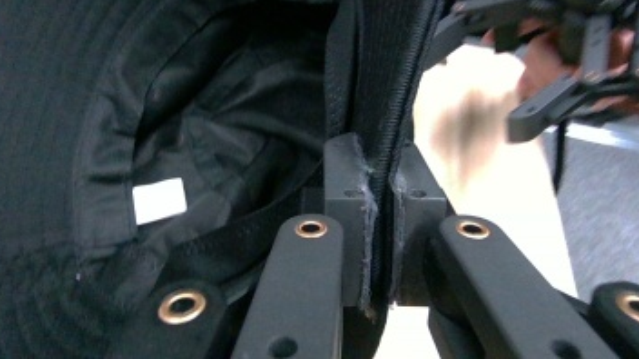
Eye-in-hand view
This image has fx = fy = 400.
The width across the small white tag works out to 29 millimeters.
